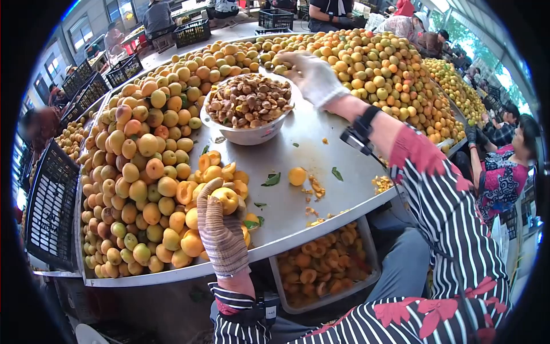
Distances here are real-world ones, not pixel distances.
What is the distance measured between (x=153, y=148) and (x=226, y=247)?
1.044 feet

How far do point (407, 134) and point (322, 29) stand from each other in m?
1.404

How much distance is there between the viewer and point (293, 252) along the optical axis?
0.543 meters

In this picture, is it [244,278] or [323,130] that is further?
[323,130]

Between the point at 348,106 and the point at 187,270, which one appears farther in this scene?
the point at 187,270

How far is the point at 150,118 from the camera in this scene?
37.9cm

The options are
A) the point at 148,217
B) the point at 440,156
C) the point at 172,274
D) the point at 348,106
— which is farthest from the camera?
the point at 148,217

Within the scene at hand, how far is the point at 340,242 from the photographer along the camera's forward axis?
1.814ft

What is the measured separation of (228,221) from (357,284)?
508 mm

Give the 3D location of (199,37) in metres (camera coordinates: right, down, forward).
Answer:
(-1.071, -1.865, 1.609)

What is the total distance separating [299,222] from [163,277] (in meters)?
0.358

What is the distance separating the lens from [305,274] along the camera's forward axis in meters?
0.496

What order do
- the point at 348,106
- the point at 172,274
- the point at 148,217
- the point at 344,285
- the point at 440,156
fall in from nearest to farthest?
1. the point at 440,156
2. the point at 348,106
3. the point at 172,274
4. the point at 148,217
5. the point at 344,285

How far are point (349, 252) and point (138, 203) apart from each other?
65.9cm

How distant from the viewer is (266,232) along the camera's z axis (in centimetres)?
41.1

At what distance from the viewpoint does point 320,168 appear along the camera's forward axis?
487mm

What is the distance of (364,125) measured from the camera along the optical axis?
0.257 m

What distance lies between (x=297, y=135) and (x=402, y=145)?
0.370 meters

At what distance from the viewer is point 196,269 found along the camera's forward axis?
1.024 feet

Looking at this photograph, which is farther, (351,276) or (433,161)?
(351,276)

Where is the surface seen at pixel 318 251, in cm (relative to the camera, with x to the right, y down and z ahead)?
(12.1, 23.3, 51.4)

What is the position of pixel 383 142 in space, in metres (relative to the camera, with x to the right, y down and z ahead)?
(0.165, -0.056, 0.240)

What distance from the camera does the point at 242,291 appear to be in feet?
0.787
